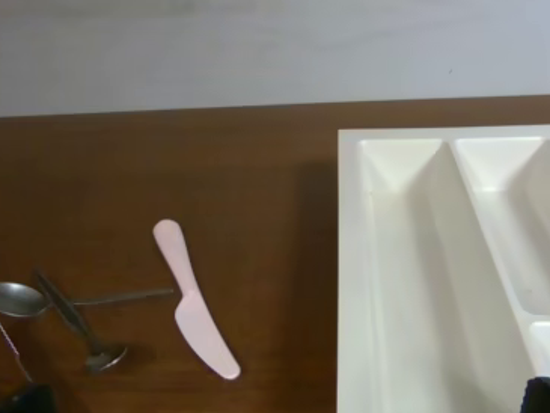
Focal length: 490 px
Query: In the horizontal range covered by the pale plastic knife at pixel (195, 323) and the utensil at pixel (104, 357), is the utensil at pixel (104, 357) at the left or right end?
(A) left
(B) right
Result: A
Query: If a sideways scanning beam hits the pale plastic knife at pixel (195, 323) after the utensil at pixel (104, 357), is it travelling toward the left or right?
(A) right
(B) left
Result: A
Query: If the gripper closed right now aiming at the handle at pixel (168, 234), on which side of the gripper, from the camera's view, would the handle at pixel (168, 234) be left behind, left or right?
(A) right
(B) left
Result: B
Query: To close the horizontal gap between the handle at pixel (168, 234) and the gripper by moving only the gripper, should it be shifted left or right?
(A) right
(B) left
Result: B
Query: If the image is read out row by row starting from the top, is the handle at pixel (168, 234) reached after the pale plastic knife at pixel (195, 323)?
(A) yes
(B) no
Result: B
